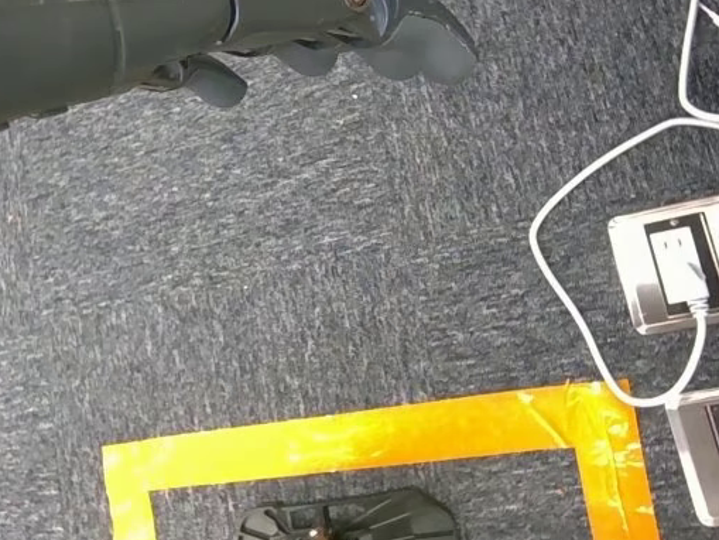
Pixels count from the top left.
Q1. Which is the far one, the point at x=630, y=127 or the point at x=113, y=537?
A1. The point at x=113, y=537 is deeper.

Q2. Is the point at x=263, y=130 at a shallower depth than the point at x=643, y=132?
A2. Nope

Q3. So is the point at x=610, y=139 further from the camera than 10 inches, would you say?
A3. Yep

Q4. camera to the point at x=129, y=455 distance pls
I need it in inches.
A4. It's roughly 28.7 inches from the lens.

